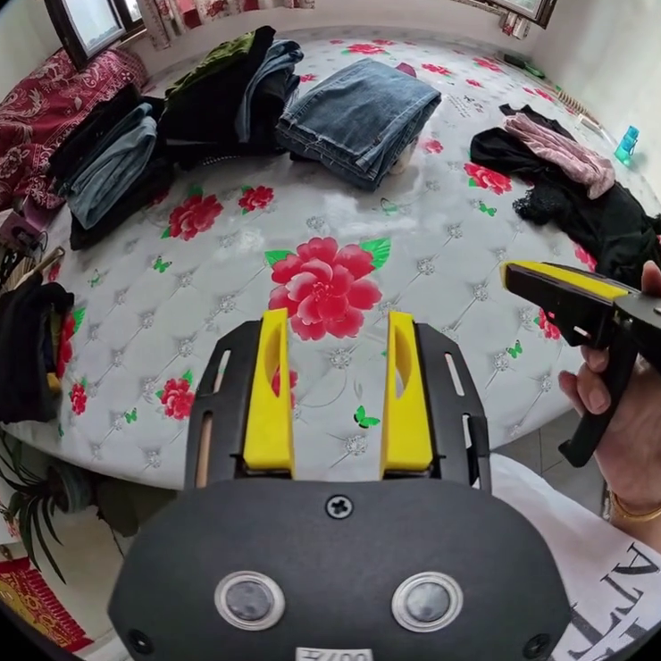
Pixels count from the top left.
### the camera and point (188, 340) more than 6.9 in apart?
Yes

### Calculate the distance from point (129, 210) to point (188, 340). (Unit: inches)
16.9 in

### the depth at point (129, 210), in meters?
0.487 m

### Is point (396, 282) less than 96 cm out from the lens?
Yes

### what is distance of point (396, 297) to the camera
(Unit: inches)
16.1 in

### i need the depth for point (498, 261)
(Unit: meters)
0.419 m

